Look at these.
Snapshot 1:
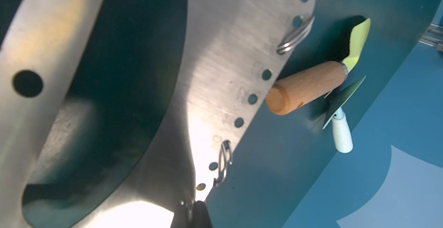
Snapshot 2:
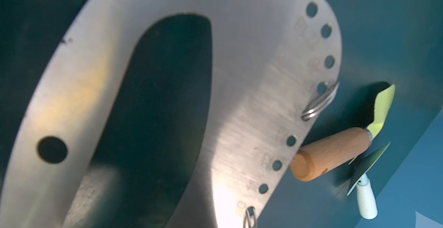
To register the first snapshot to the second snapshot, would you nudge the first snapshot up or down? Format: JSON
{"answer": "down"}
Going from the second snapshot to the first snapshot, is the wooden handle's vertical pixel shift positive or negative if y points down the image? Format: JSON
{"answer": "negative"}
